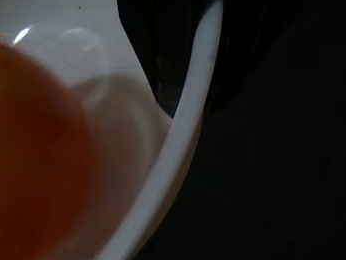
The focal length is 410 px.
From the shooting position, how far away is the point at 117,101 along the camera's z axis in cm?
13.6

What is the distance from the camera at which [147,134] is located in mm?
127

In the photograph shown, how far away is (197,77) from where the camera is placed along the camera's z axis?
69 mm

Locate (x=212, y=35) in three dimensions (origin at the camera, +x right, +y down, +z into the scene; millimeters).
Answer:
(7, -16, 69)

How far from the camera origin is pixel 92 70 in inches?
5.68

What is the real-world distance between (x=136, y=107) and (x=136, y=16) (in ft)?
0.203

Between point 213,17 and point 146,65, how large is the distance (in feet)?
0.053

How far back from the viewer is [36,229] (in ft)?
0.349

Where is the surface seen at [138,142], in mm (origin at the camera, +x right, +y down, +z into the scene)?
(-11, 4, 127)

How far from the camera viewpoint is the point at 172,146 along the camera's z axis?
69mm

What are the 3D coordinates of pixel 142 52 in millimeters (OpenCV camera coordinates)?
(-6, -14, 76)

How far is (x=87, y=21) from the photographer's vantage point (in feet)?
0.484

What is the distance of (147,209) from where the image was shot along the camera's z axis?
0.229ft

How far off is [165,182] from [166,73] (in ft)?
0.068

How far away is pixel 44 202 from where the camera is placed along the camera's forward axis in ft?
0.359
